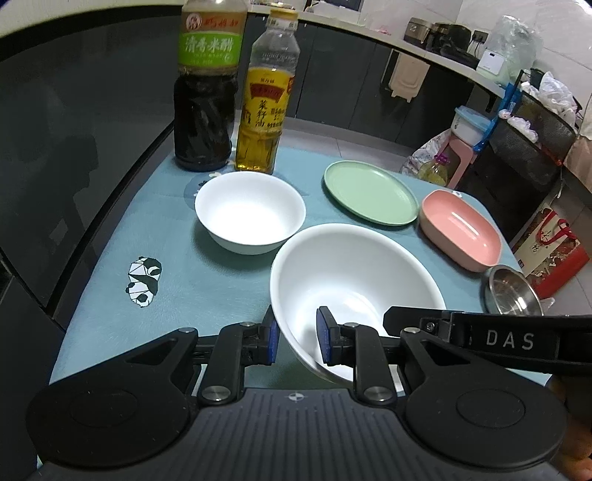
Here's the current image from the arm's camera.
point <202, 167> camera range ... 33 cm
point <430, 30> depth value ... 117 cm
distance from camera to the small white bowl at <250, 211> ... 29 cm
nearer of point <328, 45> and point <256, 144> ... Point <256, 144>
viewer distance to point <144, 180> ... 53 cm
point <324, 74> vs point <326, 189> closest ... Point <326, 189>
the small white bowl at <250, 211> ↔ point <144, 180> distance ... 39 cm
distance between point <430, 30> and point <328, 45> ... 71 cm
